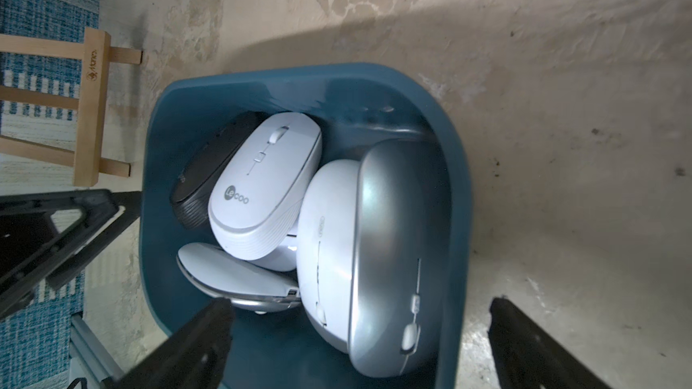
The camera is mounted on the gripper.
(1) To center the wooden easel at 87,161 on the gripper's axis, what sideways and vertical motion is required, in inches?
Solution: 14.3 inches to the left, then 2.8 inches down
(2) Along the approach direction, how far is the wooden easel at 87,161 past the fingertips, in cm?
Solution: 25.3 centimetres
